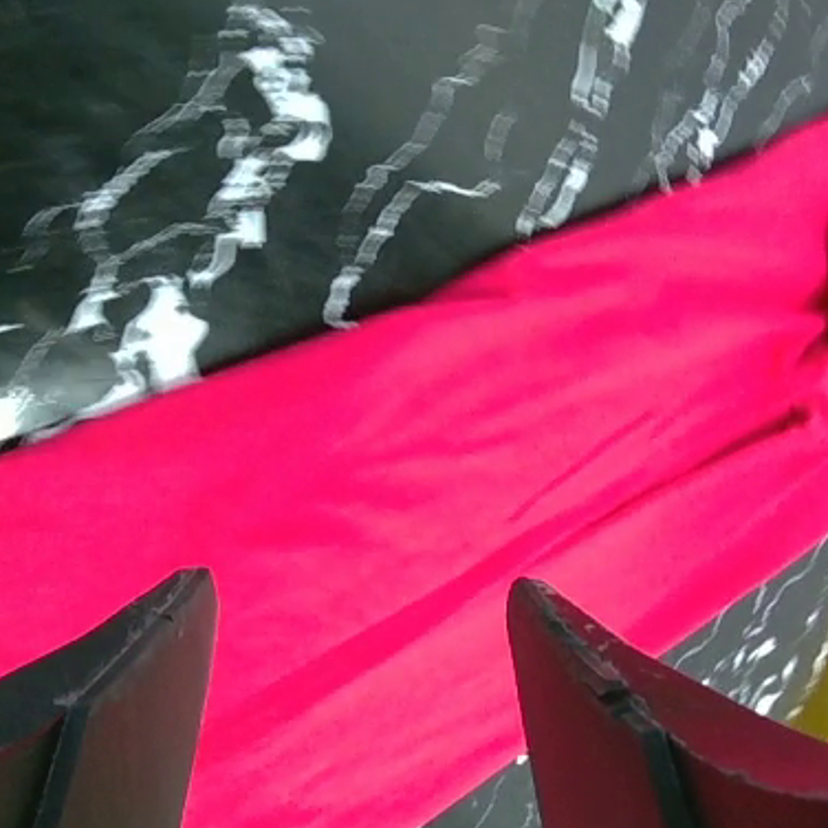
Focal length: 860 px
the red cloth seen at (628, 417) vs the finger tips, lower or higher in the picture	higher
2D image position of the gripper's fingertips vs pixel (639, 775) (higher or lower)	higher
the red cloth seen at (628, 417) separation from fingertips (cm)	22.7
